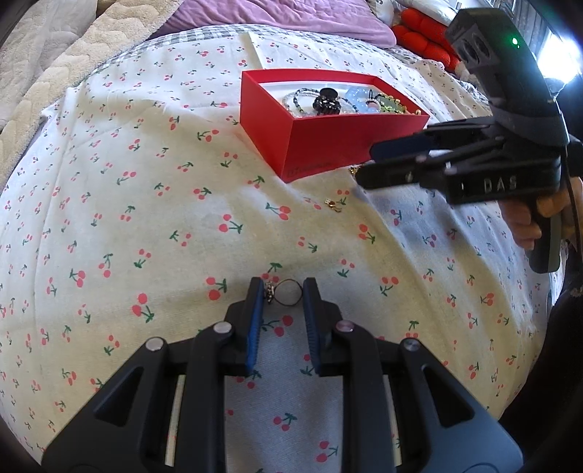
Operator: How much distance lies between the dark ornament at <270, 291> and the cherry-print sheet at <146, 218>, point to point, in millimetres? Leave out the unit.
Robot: 97
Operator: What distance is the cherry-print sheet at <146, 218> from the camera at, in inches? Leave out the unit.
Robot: 5.3
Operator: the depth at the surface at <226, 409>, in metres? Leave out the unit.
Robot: 0.085
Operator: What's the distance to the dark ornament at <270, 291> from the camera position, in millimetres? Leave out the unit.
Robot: 123
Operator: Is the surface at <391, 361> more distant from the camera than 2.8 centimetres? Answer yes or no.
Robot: Yes
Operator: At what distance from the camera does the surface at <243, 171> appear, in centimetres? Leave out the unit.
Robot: 16.2
